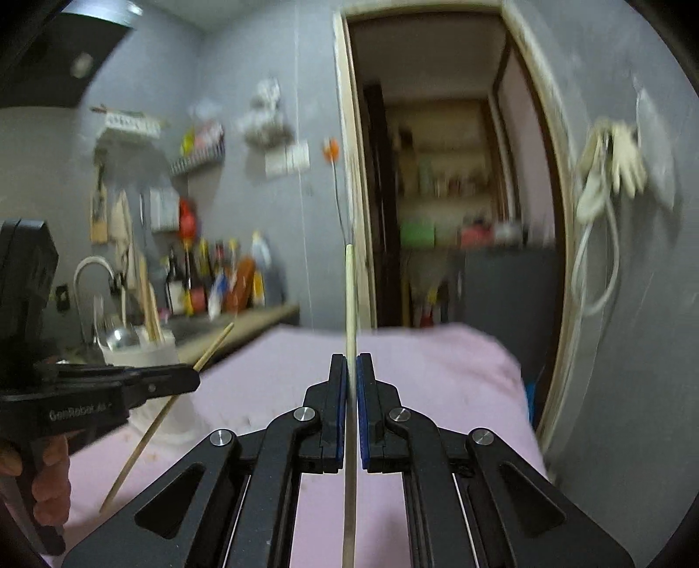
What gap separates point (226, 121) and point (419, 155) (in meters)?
1.503

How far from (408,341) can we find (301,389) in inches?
8.29

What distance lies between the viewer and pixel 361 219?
0.814m

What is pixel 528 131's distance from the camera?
104.3 cm

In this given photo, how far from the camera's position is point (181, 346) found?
54.8cm

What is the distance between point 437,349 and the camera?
415 millimetres

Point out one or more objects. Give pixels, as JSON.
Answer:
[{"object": "paler chopstick", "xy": [350, 289]}]

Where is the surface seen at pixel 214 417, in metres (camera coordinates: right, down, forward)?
(-0.172, 0.164, 0.291)

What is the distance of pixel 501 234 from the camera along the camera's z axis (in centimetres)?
126.0

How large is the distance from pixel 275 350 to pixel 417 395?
0.964 feet

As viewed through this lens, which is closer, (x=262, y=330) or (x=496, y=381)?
(x=496, y=381)

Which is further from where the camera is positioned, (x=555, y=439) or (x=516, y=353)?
(x=516, y=353)

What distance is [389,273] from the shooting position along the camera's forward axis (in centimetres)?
161.3

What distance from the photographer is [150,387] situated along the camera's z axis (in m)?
0.113

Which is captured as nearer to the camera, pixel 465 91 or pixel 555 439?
pixel 555 439

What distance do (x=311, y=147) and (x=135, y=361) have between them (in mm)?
819

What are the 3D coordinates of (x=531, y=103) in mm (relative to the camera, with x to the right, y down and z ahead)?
(953, -972, 877)

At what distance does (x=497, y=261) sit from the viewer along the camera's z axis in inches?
39.64
